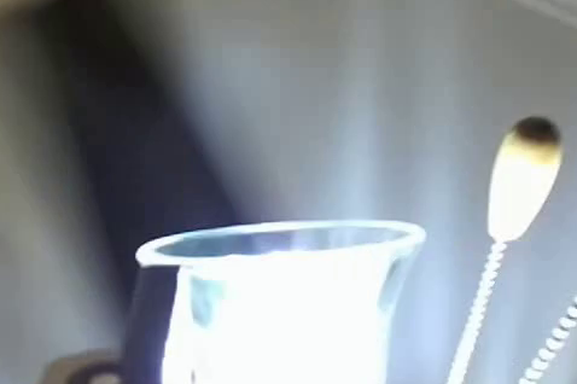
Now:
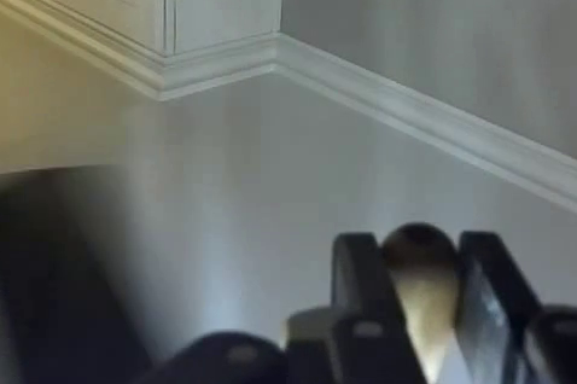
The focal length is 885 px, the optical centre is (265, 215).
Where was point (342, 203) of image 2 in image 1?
[329, 19]
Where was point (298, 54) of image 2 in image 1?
out of view
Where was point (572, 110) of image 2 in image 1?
out of view
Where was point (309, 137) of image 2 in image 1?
out of view
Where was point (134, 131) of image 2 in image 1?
out of view
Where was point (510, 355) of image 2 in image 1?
on the gripper
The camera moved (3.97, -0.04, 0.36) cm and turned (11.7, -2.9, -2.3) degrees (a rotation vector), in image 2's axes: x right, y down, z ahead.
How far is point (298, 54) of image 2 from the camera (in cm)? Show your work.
Same point in image 1: out of view, so can't triangulate
Estimated depth ≈ 178.0 cm
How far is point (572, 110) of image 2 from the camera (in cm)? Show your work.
Same point in image 1: out of view, so can't triangulate
Estimated depth ≈ 138.5 cm
